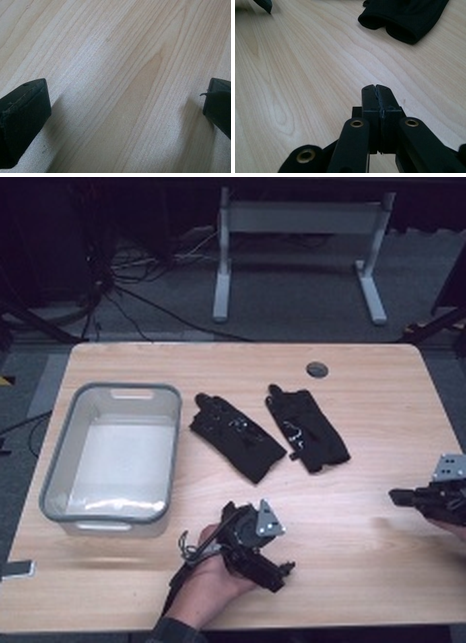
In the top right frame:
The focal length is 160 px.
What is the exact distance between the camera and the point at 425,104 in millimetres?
147

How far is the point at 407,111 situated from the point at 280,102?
4.96 inches

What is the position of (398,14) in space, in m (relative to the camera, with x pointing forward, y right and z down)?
(0.201, 0.063, -0.094)

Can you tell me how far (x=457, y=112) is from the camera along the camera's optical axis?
14.0 centimetres

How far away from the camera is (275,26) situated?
229 millimetres

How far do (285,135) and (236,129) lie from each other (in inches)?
1.89

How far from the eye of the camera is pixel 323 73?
0.584ft

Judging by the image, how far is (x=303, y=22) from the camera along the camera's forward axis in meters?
0.227

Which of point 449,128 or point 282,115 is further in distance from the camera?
point 282,115

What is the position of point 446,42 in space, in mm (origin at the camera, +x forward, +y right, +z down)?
(184, 119, -55)

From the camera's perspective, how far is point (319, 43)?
0.203 m

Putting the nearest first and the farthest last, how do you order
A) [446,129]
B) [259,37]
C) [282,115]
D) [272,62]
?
[446,129] < [282,115] < [272,62] < [259,37]

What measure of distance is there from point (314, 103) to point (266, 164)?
0.212 feet

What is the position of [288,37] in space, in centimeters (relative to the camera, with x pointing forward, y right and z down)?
(21.4, -8.3, -6.6)

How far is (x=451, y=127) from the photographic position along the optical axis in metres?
0.134

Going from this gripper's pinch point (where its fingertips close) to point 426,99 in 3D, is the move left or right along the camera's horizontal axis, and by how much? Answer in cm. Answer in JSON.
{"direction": "right", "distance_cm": 5.8}

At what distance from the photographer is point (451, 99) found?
0.482ft

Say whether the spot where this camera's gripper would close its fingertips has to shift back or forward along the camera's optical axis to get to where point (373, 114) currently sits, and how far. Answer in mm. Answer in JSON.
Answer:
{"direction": "back", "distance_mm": 37}

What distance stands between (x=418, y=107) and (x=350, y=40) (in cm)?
11.5

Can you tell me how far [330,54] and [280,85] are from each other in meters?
0.066

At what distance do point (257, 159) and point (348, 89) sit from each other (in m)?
0.101

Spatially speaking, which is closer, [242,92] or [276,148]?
[276,148]

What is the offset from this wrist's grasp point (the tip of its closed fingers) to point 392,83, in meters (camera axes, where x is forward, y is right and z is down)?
(0.051, 0.027, -0.009)

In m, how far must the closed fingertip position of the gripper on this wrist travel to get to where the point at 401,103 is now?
0.052

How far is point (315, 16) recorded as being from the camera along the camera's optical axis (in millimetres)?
232

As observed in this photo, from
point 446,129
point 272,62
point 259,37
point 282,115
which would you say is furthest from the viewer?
point 259,37

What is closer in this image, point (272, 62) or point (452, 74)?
point (452, 74)
